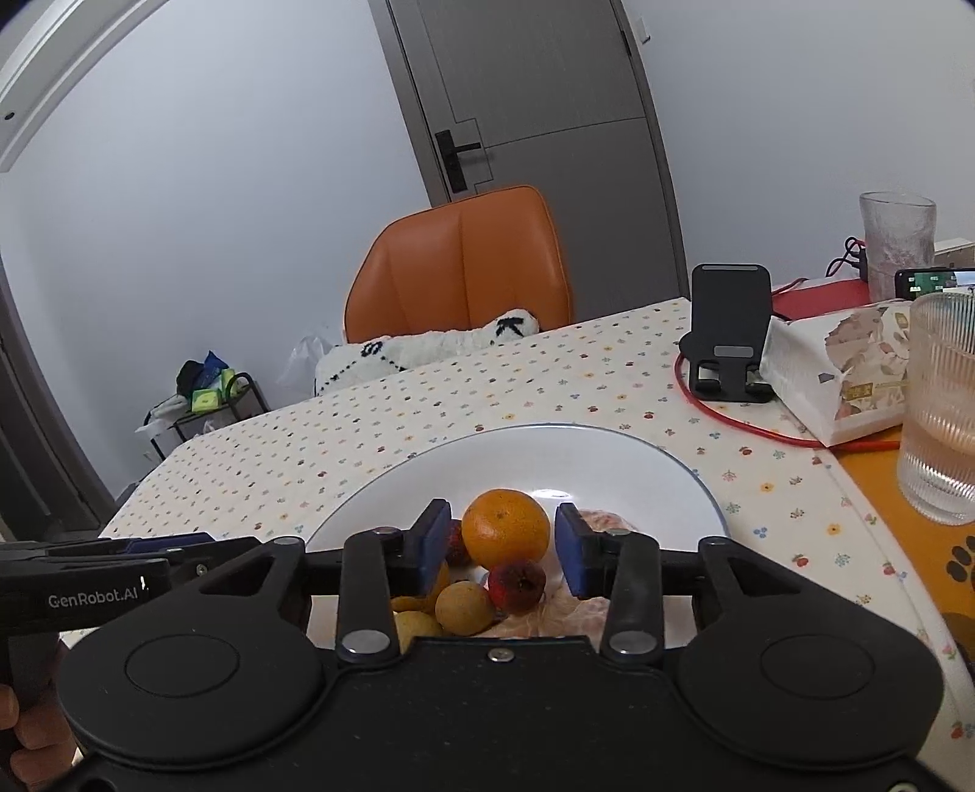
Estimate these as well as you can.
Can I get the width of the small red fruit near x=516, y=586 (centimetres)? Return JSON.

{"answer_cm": 2.4}

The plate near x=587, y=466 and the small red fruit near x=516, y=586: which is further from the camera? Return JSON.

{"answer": "plate"}

